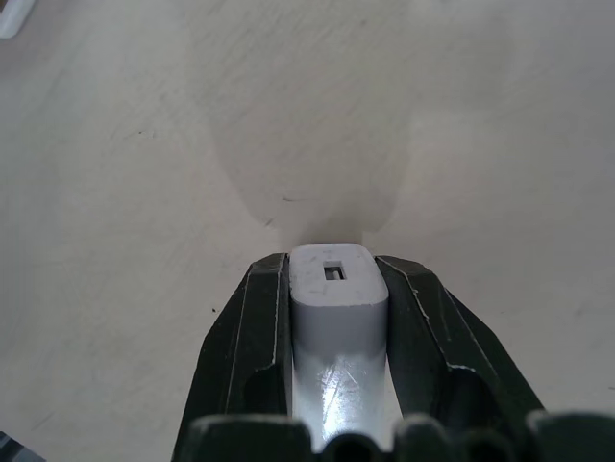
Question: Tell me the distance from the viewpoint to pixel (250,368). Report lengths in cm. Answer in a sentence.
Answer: Pixel (250,368) lies at roughly 6 cm from the camera.

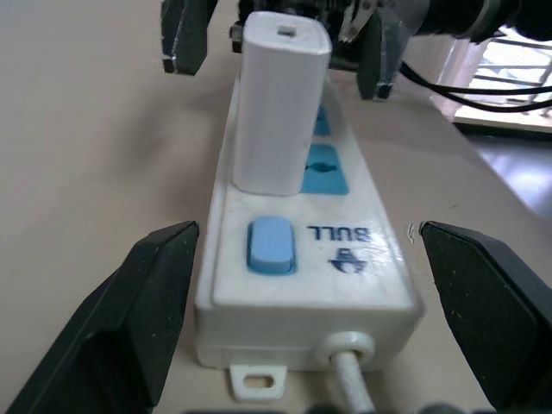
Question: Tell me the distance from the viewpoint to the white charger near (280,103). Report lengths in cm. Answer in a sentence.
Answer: The white charger near (280,103) lies at roughly 9 cm from the camera.

